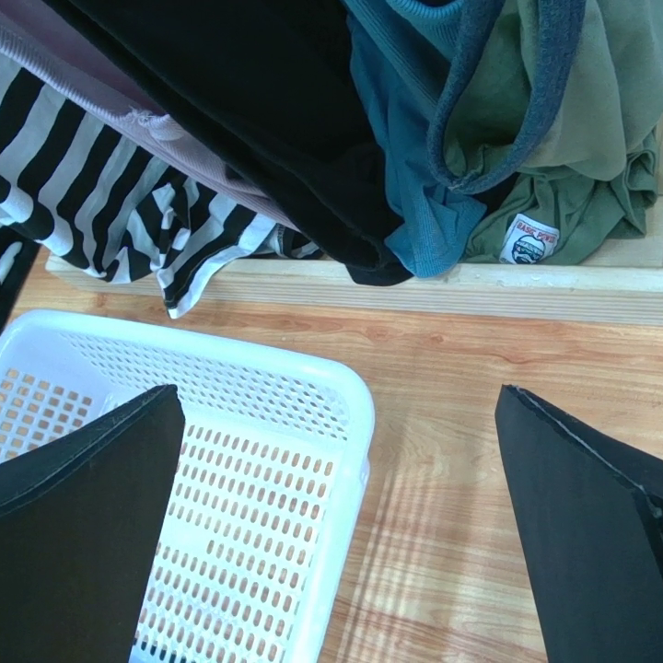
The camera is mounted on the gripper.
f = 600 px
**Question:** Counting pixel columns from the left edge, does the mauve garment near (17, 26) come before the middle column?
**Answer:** yes

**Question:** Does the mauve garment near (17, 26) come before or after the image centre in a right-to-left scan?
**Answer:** after

